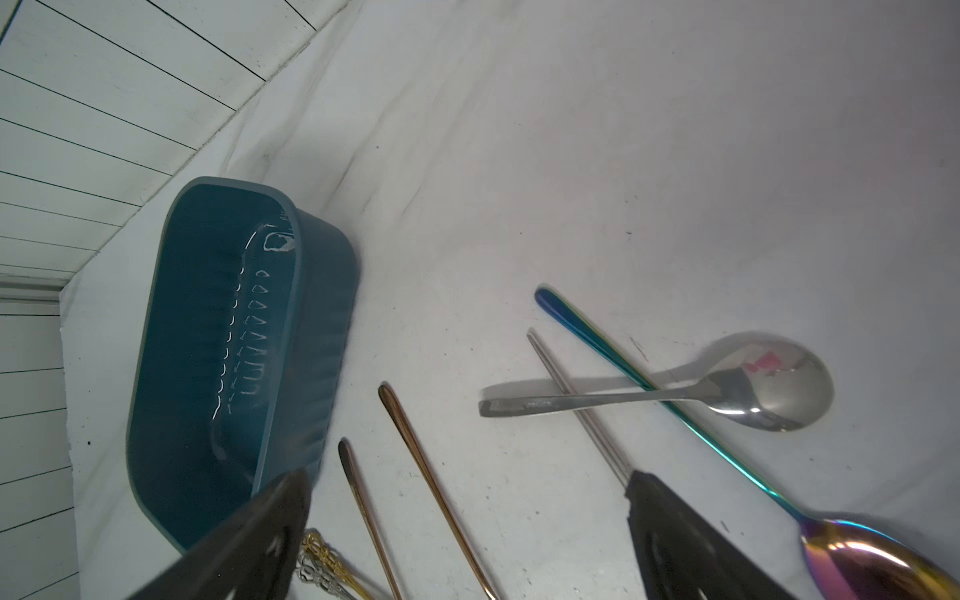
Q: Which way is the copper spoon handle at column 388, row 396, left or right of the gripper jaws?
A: left
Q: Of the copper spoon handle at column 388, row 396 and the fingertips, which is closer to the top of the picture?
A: the copper spoon handle at column 388, row 396
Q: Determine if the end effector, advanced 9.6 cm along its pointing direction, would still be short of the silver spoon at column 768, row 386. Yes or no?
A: no
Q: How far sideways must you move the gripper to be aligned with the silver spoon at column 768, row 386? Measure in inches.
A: right: 5.5 in
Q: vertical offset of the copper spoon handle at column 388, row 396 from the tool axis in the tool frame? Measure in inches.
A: down: 3.1 in
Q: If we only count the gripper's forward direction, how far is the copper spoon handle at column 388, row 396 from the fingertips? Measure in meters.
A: around 0.124 m
